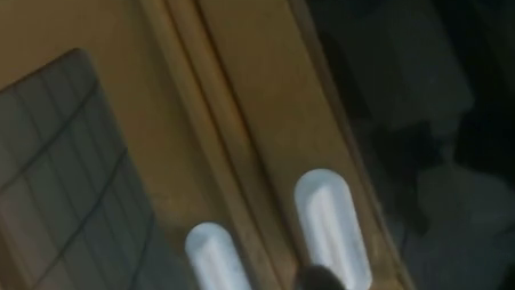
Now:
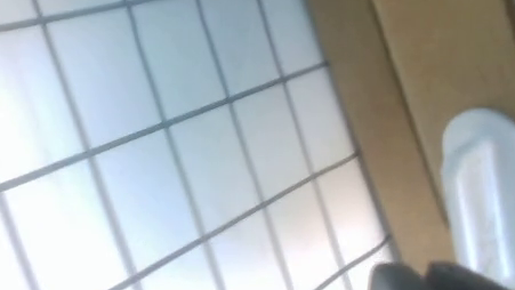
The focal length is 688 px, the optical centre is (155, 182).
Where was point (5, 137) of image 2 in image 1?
out of view
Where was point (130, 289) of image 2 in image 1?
out of view
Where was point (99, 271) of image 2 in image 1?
out of view
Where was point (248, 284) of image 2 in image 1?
out of view
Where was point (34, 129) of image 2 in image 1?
out of view
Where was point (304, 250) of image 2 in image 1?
out of view
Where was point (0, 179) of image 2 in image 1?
out of view
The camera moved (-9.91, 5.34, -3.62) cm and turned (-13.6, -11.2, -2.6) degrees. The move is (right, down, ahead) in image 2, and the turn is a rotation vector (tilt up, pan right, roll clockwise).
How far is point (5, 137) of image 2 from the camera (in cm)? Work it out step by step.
In image 1: out of view, so can't triangulate
Depth ≈ 23.4 cm
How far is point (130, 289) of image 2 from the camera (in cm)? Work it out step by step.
In image 1: out of view, so can't triangulate
Depth ≈ 25.9 cm
